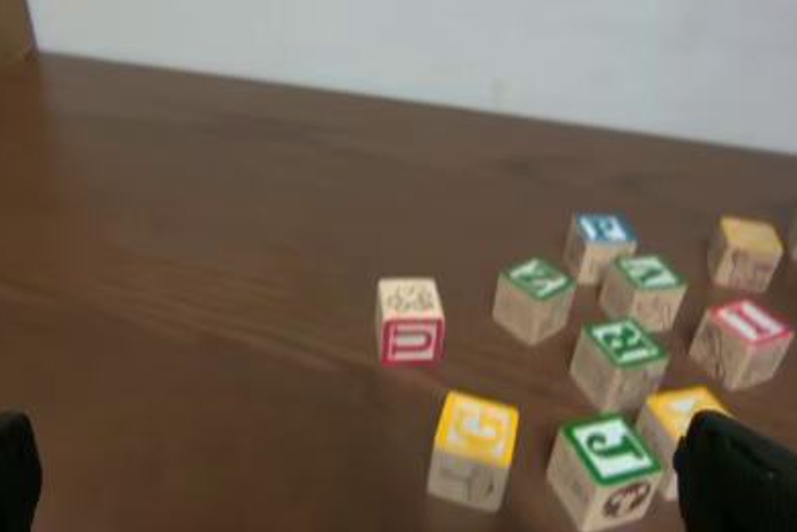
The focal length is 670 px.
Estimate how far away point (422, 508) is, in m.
0.265
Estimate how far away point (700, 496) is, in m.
0.087
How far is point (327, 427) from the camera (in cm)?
29.8
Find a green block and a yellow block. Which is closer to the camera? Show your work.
Green block: at (541, 280), depth: about 34.5 cm
Yellow block: at (477, 420), depth: about 26.5 cm
Compare the depths: 26.5 < 34.5
Closer: yellow block
